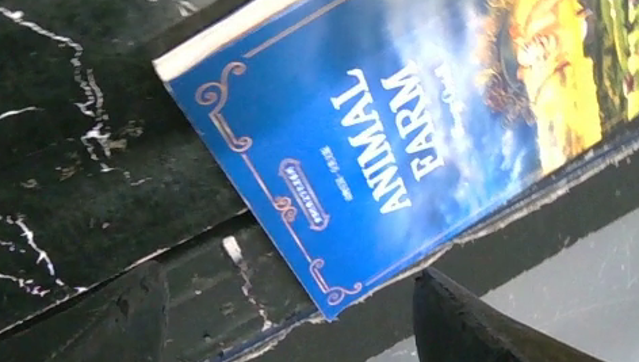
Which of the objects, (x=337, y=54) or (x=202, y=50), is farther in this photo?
(x=337, y=54)

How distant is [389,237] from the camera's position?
255mm

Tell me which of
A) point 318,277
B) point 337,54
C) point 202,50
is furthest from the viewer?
point 318,277

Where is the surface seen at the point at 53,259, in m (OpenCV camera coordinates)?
(-0.093, 0.027, 0.200)

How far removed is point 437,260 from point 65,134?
0.184 metres

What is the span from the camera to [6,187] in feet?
0.588

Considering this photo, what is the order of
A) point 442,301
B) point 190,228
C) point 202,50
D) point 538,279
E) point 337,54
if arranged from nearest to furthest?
point 442,301, point 202,50, point 337,54, point 190,228, point 538,279

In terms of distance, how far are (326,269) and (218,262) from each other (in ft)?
0.152

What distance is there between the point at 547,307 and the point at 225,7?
0.283 metres

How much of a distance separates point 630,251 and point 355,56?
268 mm

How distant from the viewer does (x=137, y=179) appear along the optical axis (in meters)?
0.198

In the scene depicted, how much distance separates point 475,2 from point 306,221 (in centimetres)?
10.0

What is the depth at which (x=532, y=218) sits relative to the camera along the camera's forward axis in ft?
1.002

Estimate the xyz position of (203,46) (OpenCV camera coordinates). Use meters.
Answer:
(-0.034, -0.039, 0.172)

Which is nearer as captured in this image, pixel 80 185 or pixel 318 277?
pixel 80 185

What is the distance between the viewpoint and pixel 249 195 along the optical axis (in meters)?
0.209

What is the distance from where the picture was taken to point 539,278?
13.43 inches

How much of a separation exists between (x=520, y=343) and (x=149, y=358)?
81mm

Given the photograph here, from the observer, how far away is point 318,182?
0.725 ft

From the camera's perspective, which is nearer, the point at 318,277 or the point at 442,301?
the point at 442,301

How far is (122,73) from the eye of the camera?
177mm

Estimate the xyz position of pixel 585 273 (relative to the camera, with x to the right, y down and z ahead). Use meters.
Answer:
(0.163, 0.057, 0.362)

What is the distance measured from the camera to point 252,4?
0.176m
